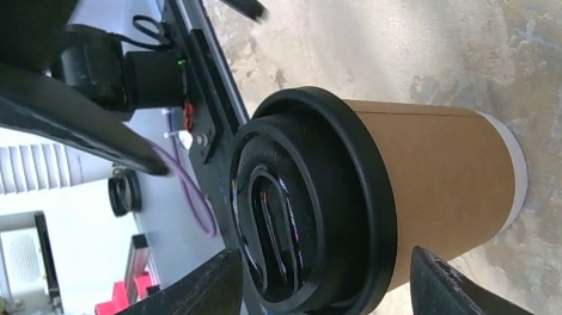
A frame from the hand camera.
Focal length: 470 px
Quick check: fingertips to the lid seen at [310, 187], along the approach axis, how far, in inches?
0.5 inches.
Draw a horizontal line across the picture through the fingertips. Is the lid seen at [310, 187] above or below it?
Above.
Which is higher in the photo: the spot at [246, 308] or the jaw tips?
The jaw tips.
